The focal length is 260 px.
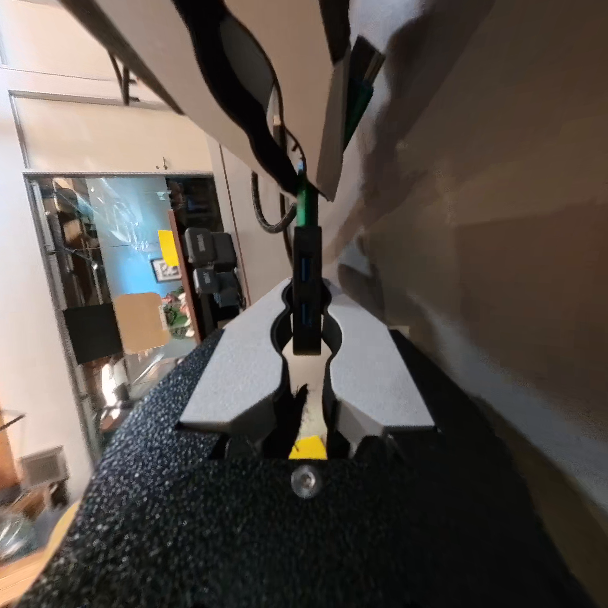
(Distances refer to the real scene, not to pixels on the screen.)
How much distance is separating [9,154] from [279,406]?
4804 mm

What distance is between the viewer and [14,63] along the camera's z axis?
9.885ft

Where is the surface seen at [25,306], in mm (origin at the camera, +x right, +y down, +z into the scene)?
(-3239, 24, 2970)

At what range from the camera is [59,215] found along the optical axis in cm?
318.0

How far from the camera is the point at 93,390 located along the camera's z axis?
3338 mm

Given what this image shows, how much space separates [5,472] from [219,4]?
4705mm

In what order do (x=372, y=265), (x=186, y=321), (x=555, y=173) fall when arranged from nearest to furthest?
(x=555, y=173) → (x=372, y=265) → (x=186, y=321)

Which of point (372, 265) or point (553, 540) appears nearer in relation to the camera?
point (553, 540)

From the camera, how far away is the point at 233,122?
0.097 metres

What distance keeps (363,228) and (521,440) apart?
4.22 inches

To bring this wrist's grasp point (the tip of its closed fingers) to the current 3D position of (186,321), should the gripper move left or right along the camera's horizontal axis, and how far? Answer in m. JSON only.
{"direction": "left", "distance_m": 0.964}

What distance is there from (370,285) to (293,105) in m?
0.087

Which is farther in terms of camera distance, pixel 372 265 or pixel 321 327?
pixel 372 265

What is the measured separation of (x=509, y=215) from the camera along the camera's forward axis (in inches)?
2.92

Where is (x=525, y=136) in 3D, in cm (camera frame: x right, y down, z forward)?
(5.8, -4.4, 6.7)

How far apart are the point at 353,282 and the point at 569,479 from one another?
11.3cm

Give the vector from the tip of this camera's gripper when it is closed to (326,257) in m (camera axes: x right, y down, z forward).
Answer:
(0.016, -0.018, 0.027)

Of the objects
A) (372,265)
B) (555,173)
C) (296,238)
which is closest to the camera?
(555,173)

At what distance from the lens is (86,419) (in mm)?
3225

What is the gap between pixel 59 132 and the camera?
317.5cm

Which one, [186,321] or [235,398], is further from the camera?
[186,321]

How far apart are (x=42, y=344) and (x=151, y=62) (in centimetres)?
425.7

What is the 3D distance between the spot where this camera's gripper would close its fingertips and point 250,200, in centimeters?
24.2

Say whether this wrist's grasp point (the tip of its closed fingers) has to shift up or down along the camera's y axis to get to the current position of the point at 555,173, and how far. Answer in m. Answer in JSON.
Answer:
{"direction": "up", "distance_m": 0.017}

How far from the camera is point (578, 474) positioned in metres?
0.070

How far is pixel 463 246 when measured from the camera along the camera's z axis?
88mm

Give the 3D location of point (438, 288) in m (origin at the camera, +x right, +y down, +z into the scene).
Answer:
(0.053, -0.006, 0.100)
